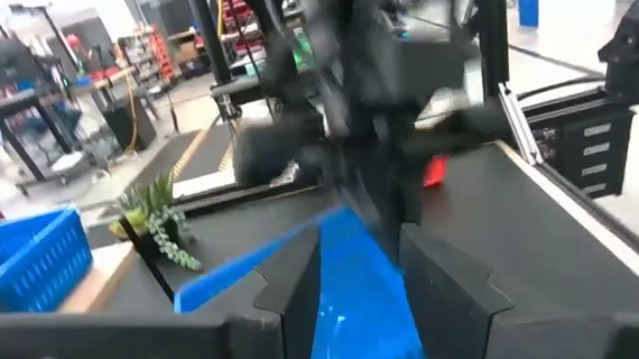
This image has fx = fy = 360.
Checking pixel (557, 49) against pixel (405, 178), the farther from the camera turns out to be pixel (557, 49).
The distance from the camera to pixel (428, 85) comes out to 18.2cm.
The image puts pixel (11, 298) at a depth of 28.4cm.
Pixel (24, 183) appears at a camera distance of 392.0cm.
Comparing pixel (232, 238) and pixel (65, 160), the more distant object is pixel (65, 160).
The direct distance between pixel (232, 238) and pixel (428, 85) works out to 51.1cm.
